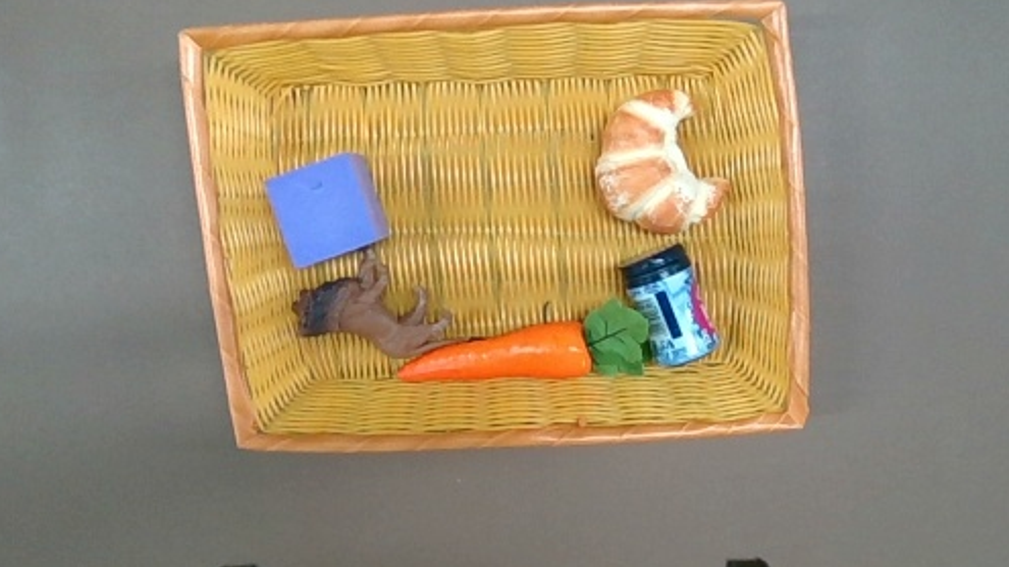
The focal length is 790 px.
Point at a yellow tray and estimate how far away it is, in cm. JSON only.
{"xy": [221, 235], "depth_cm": 50.8}
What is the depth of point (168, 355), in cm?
58.6
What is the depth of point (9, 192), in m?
0.574
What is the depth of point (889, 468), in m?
0.595
